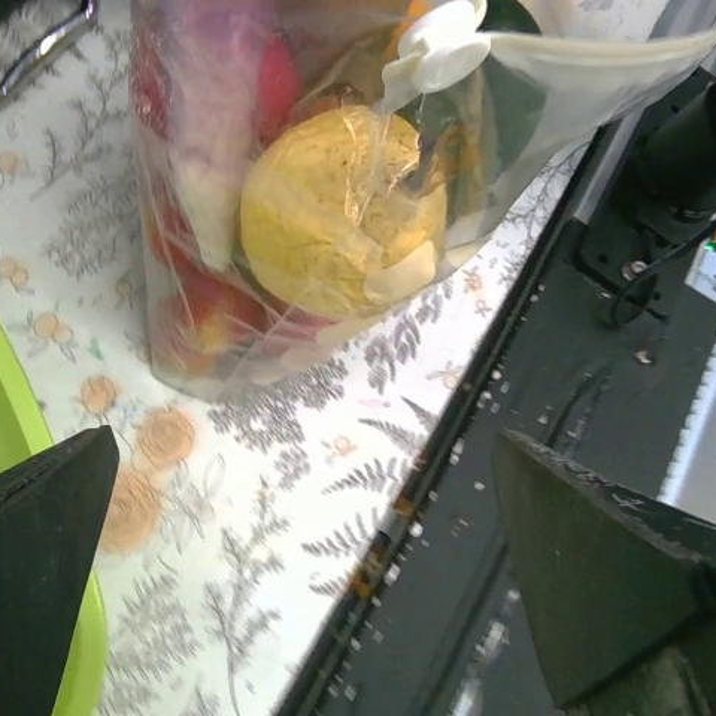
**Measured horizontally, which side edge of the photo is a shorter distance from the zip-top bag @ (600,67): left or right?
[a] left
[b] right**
[b] right

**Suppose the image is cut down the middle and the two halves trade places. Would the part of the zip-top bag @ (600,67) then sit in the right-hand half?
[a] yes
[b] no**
[b] no

